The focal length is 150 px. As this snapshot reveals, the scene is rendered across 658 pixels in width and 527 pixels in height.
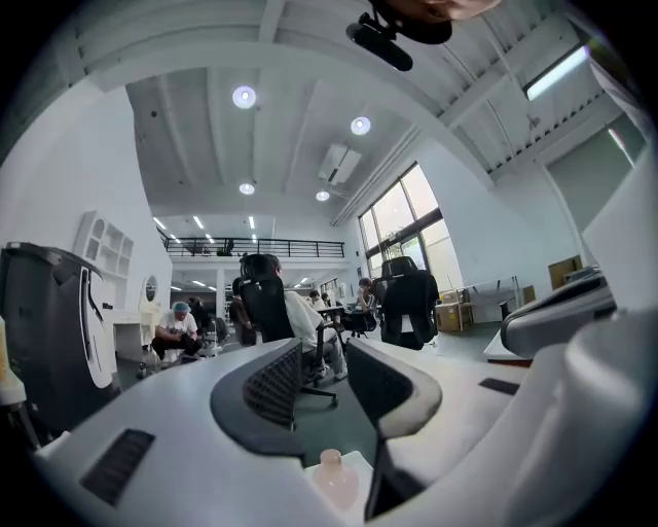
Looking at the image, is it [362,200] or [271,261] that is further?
[362,200]

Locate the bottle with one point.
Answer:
[332, 475]

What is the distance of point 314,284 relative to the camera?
28.456ft

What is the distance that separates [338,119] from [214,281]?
7797 millimetres

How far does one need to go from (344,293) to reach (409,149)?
6.216 m

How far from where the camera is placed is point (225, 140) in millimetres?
3894

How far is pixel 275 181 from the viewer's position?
6115mm

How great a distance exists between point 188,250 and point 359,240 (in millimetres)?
7166

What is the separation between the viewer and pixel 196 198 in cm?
514.6

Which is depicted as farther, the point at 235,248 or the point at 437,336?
the point at 235,248

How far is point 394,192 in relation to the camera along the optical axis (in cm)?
509.7

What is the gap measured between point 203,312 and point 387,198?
6735mm

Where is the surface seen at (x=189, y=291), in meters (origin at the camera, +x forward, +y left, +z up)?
(5.562, 6.085, -1.244)

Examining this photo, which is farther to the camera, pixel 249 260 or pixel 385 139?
pixel 385 139

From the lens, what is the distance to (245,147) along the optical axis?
4.364 metres

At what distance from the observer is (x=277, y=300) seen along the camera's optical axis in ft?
3.093

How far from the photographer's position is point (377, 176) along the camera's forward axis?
15.840ft

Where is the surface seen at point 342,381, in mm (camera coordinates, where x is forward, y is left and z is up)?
(1314, -163, -1157)
